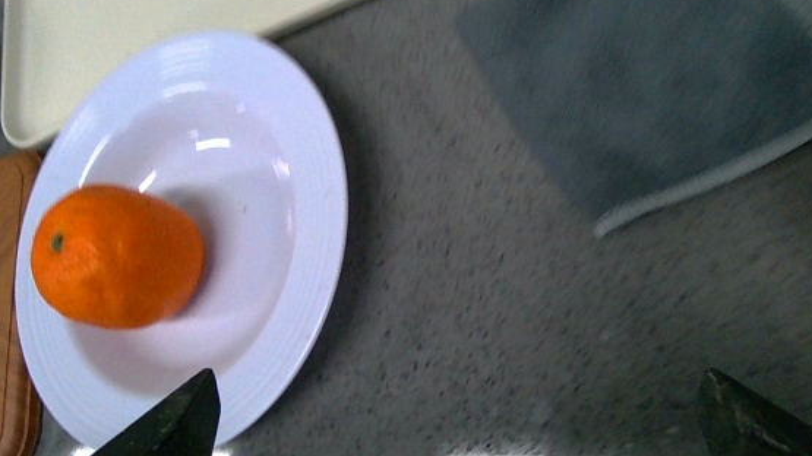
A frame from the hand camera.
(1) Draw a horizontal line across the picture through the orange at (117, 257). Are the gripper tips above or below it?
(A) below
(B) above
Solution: A
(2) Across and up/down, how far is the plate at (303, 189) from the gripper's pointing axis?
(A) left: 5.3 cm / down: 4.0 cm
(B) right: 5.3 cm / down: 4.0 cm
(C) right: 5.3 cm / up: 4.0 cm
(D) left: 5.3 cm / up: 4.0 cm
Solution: A
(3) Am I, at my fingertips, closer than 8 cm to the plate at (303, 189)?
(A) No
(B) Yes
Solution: A
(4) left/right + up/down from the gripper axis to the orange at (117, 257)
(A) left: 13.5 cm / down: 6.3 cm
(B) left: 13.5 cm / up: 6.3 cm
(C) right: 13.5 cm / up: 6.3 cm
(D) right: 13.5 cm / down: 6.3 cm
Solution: A
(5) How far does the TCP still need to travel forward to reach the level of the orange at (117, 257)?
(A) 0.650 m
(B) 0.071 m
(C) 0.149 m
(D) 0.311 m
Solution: C
